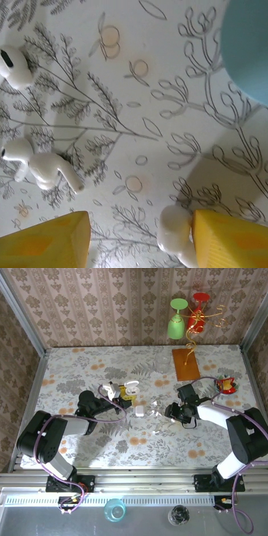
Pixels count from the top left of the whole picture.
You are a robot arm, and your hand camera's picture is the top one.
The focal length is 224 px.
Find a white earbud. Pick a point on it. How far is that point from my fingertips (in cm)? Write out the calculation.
Where the fingertips would meet: pixel (141, 221), depth: about 9.3 cm
White earbud: pixel (173, 234), depth: about 9.3 cm
Forward = object depth - fingertip depth = 9.3 - 9.3 = 0.0 cm
Right of the fingertips: about 1.4 cm
Down from the fingertips: about 0.6 cm
Straight-line distance = sqrt(forward^2 + right^2 + down^2) = sqrt(0.0^2 + 1.4^2 + 0.6^2) = 1.5 cm
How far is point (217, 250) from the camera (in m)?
0.068
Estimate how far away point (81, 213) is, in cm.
8.7
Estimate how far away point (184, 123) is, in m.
0.093
